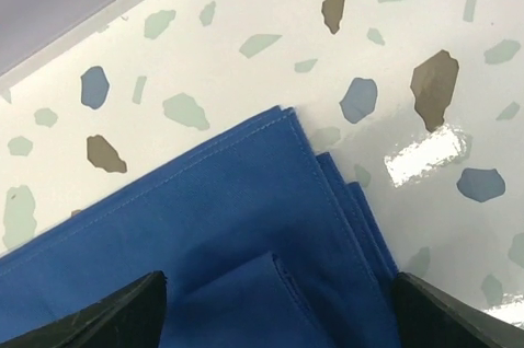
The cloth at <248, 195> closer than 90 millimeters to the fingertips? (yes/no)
Yes
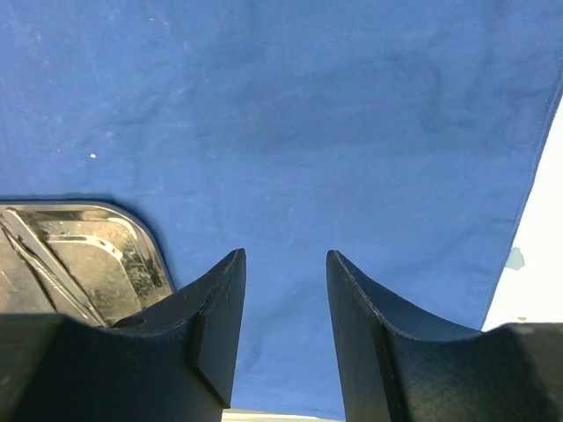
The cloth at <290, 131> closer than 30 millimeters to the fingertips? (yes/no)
No
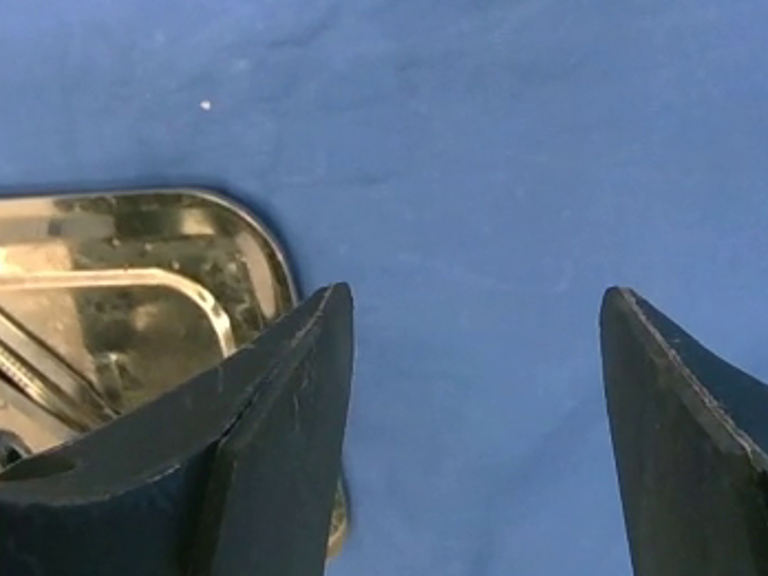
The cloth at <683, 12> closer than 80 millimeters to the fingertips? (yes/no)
No
